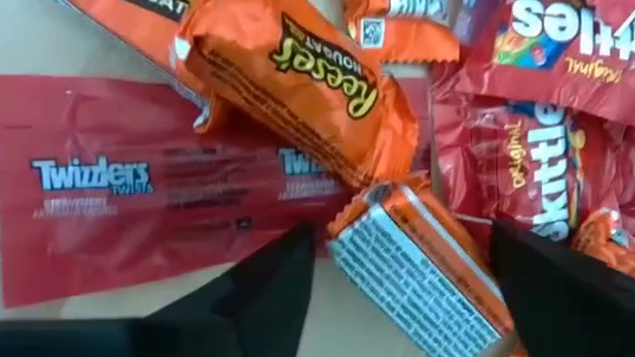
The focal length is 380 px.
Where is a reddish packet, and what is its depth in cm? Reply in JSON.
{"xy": [141, 201], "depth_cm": 9.4}
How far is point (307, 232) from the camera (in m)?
0.098
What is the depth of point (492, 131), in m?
0.113
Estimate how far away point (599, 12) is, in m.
0.105
